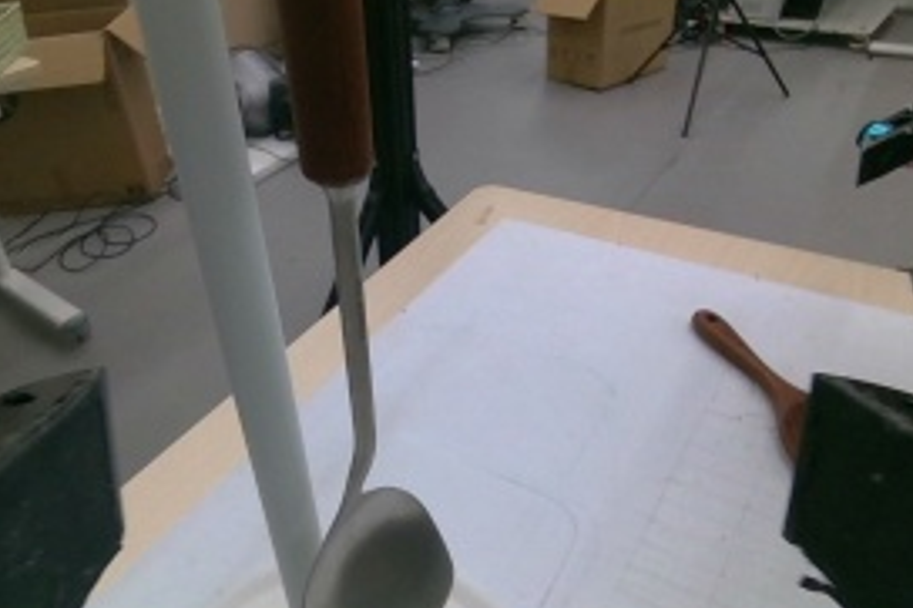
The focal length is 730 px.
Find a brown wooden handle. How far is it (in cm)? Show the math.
Position in the image: (327, 62)
Opposite edges: (290, 75), (364, 65)
Apparent span = sqrt((364 - 290)^2 + (75 - 65)^2) = 75 px
Actual span ≈ 1.6 cm
Distance = focal length * actual span / apparent span = 730 * 1.6 / 75 = 15.6 cm
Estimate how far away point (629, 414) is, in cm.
53.0
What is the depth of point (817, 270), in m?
0.68
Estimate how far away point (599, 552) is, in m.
0.44
